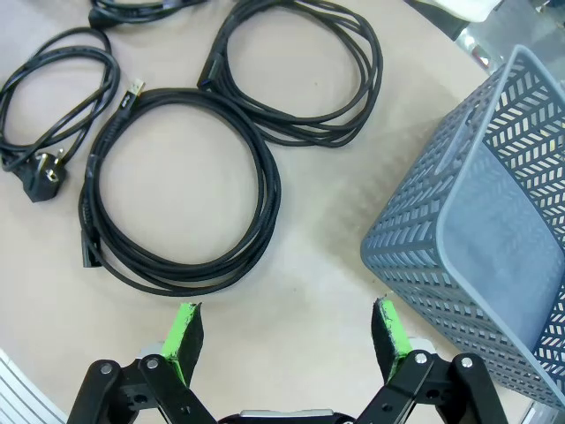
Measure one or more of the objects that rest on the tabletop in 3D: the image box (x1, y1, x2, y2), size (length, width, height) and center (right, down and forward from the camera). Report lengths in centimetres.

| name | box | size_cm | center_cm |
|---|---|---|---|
| black power cord | [79, 81, 281, 297] | [17.0, 16.4, 1.6] | [-8.4, -2.0, 24.4] |

